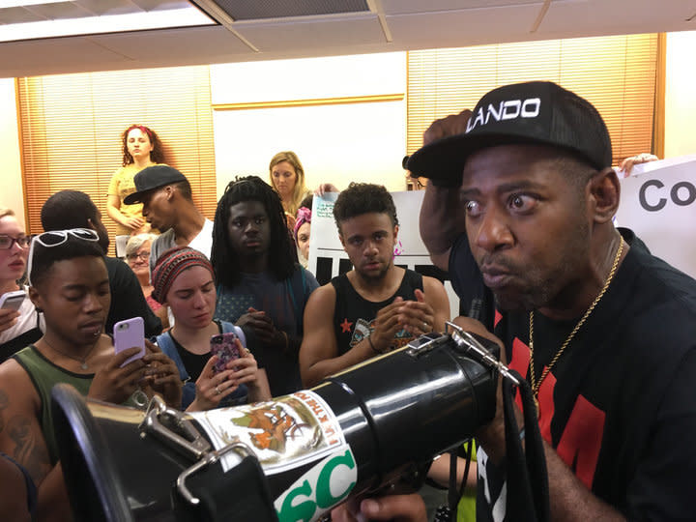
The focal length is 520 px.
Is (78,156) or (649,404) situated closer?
(649,404)

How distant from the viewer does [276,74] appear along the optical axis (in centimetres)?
573

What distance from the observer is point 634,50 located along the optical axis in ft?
16.9

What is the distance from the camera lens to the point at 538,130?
795mm

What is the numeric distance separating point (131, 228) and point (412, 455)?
5222 mm

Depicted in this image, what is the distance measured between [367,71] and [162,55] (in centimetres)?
248

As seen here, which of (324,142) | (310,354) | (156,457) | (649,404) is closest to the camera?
(156,457)

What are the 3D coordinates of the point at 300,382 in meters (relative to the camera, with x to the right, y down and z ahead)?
(-0.19, 0.49, 2.12)

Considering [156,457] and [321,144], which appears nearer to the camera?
[156,457]

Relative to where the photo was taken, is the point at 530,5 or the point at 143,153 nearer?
the point at 530,5

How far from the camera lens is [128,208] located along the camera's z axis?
5469 millimetres

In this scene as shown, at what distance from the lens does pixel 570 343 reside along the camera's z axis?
937mm

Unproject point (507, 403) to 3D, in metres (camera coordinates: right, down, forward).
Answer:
(0.22, 0.20, 0.72)

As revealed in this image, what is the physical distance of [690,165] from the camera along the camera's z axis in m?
2.24

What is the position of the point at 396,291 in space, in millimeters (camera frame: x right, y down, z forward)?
(183, 114, 1949)

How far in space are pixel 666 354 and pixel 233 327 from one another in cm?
145

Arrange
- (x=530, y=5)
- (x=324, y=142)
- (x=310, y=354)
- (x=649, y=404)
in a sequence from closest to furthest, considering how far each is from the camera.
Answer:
(x=649, y=404) < (x=310, y=354) < (x=530, y=5) < (x=324, y=142)

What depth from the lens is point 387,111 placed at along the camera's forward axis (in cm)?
559

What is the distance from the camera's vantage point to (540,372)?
3.31ft

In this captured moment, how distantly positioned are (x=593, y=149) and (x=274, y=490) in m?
0.69

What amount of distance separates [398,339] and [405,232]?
1.12m

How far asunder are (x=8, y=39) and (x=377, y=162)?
3396 mm

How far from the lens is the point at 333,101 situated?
5.67 m
